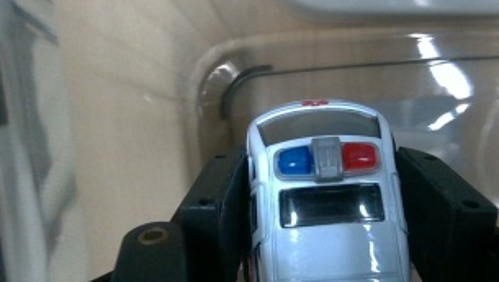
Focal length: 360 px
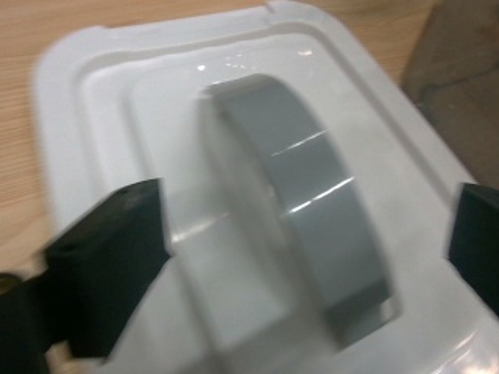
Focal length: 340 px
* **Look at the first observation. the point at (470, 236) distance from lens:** 0.067 meters.
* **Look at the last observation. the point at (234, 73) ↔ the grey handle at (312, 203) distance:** 0.106 meters.
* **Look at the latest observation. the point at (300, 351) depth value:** 0.114 meters.
